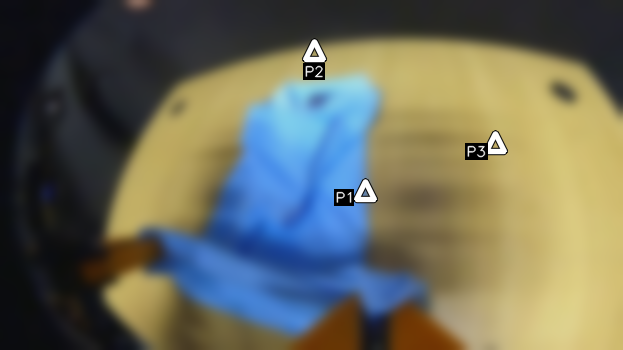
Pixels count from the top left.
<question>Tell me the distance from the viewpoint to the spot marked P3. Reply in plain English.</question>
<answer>That's 23.2 centimeters.</answer>
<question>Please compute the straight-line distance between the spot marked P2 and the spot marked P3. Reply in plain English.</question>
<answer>Just about 42.6 centimeters.</answer>
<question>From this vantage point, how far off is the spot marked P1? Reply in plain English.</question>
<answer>Depth: 25.8 centimeters.</answer>
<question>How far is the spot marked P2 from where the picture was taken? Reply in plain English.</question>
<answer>About 47.8 centimeters.</answer>
